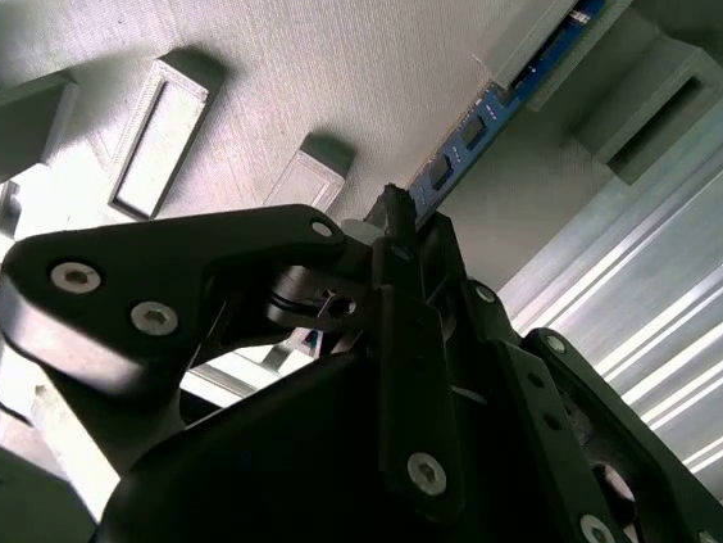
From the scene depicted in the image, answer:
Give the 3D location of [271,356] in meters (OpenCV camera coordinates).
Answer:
(-0.040, 0.037, 0.228)

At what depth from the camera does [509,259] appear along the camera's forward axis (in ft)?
0.60

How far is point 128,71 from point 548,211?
14.3 cm

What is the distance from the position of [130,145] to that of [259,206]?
1.76 inches

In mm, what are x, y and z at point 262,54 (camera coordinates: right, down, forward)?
(-30, -65, 151)

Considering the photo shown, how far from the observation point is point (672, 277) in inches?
7.47

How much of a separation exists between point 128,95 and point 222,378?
0.13m

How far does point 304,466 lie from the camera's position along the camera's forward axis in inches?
2.69

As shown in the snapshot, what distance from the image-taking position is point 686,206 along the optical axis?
0.17m

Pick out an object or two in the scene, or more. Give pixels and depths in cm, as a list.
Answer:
- grey slotted block [536, 19]: 12.3 cm

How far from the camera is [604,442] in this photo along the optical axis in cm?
10.2

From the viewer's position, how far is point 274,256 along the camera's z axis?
10.2 centimetres

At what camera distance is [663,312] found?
0.651 ft

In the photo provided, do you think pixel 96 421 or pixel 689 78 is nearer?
pixel 96 421

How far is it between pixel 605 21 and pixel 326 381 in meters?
0.11

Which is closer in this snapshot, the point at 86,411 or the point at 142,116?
the point at 86,411

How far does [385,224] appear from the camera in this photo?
0.468 ft

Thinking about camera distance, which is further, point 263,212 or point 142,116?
point 142,116
